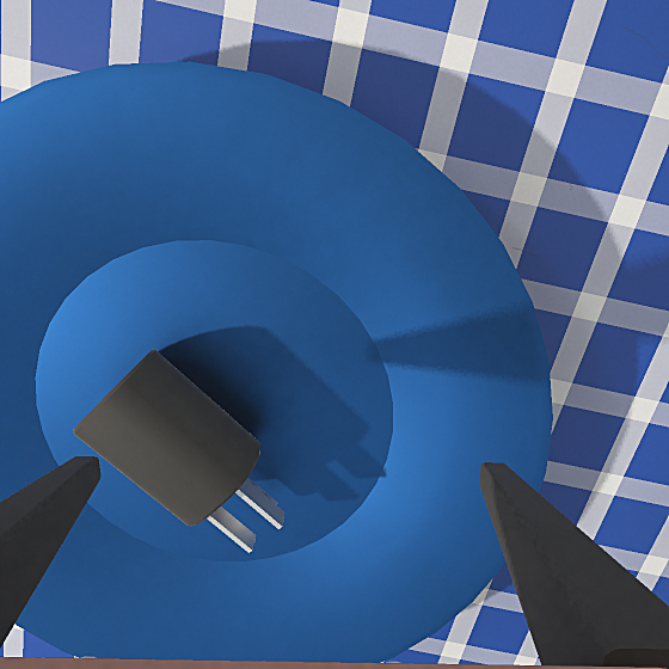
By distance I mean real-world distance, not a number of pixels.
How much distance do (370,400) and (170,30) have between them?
0.11 m

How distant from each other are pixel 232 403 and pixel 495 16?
12.6 centimetres

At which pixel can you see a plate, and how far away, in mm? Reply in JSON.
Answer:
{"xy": [286, 335], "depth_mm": 155}

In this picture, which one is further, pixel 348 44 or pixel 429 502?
pixel 429 502

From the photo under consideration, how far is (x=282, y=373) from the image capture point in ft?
0.52

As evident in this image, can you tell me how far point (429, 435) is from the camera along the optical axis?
0.524 ft

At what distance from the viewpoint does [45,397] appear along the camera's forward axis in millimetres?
165

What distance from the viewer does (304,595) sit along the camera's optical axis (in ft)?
0.59

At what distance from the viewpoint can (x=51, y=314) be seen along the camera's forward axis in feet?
0.51

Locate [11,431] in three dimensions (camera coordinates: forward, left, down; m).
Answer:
(0.166, 0.101, 0.031)

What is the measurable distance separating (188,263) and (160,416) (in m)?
0.04

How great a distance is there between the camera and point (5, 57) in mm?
137

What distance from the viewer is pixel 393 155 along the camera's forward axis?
123 mm

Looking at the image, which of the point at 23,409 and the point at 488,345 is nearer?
the point at 488,345

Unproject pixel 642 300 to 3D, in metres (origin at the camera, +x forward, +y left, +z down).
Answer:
(0.152, -0.088, -0.010)

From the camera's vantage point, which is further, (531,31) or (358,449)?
(358,449)

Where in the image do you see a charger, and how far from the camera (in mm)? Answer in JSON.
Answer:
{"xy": [178, 447], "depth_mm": 140}

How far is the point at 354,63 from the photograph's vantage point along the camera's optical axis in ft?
0.44

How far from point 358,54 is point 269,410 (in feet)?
0.34
